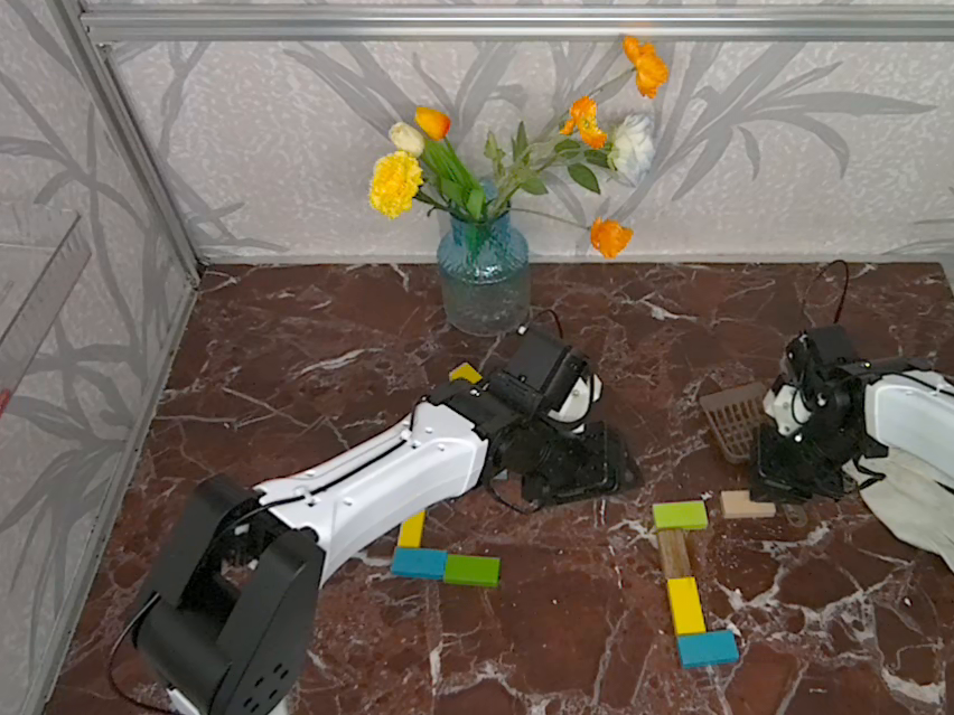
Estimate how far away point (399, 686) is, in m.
0.850
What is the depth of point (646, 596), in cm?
90.8
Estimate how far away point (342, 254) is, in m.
1.277
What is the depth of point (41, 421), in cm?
92.7
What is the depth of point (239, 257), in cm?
126.2
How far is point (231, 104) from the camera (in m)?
1.068
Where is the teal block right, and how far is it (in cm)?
(693, 649), 86.9 cm
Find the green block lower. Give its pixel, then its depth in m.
(459, 571), 0.920 m
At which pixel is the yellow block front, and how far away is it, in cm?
(683, 593), 90.0 cm
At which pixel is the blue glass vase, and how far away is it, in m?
(484, 263), 1.070 m
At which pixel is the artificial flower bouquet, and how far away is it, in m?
(417, 169), 0.922 m
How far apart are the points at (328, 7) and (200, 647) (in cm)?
74.9
